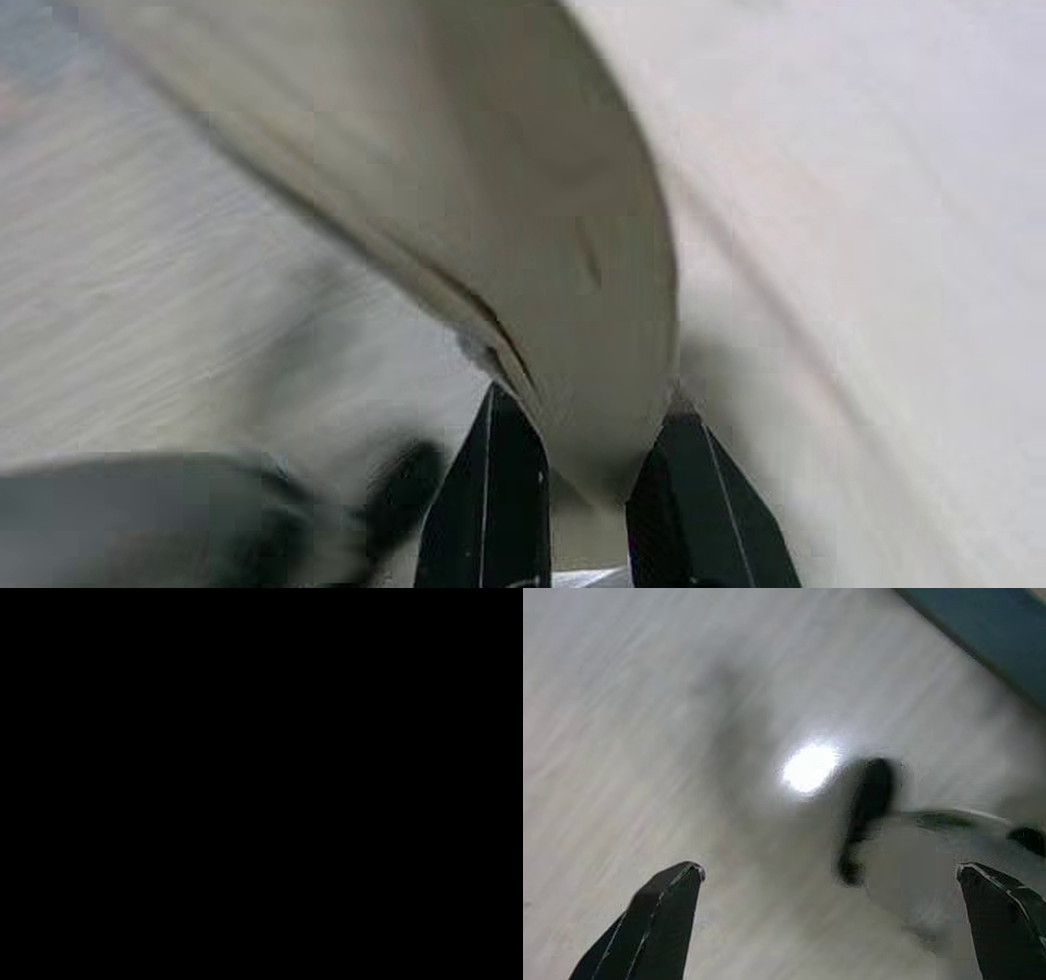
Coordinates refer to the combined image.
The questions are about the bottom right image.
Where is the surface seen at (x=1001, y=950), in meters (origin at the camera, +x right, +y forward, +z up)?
(0.046, 0.091, -0.035)

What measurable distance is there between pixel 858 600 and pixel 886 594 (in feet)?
0.122

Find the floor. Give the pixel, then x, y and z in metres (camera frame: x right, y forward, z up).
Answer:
(610, 703), at (-0.229, 0.596, 0.106)

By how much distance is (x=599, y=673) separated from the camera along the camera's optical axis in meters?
0.593

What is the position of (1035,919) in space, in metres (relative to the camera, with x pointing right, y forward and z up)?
(0.047, 0.080, -0.025)

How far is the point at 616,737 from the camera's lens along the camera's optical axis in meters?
0.600

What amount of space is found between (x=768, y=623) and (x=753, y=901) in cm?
37.9

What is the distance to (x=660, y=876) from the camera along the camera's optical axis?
10.2 centimetres

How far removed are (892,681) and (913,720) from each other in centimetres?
6.0

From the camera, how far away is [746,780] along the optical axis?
0.608m

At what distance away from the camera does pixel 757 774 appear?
60.8 cm

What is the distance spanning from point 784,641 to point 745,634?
0.171 feet

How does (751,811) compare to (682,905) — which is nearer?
(682,905)

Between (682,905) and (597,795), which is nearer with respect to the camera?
(682,905)

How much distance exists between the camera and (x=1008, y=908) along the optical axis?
88mm

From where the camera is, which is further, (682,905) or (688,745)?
(688,745)

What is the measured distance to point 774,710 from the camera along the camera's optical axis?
602 millimetres

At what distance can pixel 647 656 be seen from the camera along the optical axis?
0.590m
